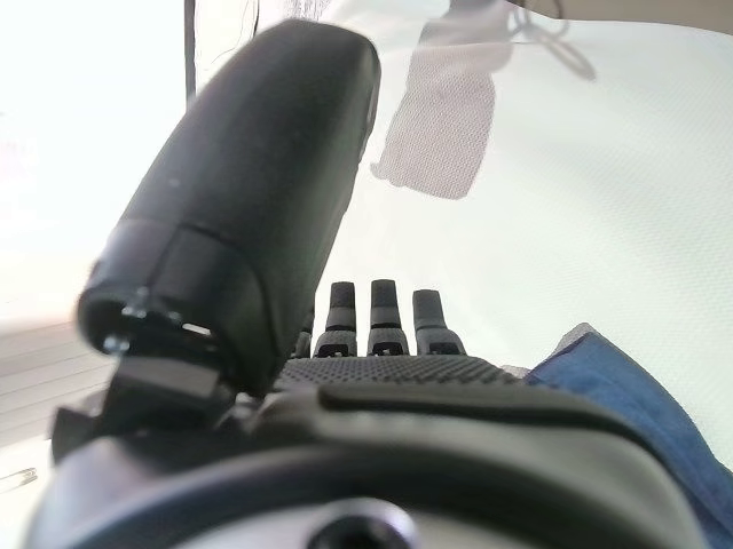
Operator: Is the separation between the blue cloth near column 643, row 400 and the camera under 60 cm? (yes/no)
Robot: Yes.
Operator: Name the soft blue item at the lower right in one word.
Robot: Cloth
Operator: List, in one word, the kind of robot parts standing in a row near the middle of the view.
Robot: Fingers
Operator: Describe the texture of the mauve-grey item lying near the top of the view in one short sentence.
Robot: It has a fine, mesh-like texture.
